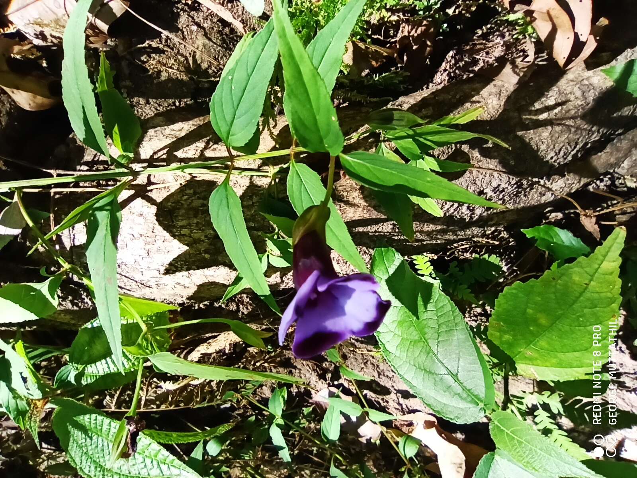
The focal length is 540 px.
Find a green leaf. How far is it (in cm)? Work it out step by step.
Position in the image: (430, 343)
Opposite edges: (376, 250), (475, 420)
Apparent span = √((475 - 376)² + (420 - 250)²) = 197 px
Physical span ≈ 6.0 cm
Distance = focal length × physical span / apparent span = 540 × 6.0 / 197 = 16.4 cm
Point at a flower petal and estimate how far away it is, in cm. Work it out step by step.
Position in the image: (297, 303)
Opposite edges: (279, 344), (317, 270)
Apparent span = √((317 - 279)² + (344 - 270)²) = 83 px
Physical span ≈ 1.9 cm
Distance = focal length × physical span / apparent span = 540 × 1.9 / 83 = 12.4 cm
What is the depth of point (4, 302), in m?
0.208
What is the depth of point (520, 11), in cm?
20.7
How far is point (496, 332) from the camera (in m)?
0.166
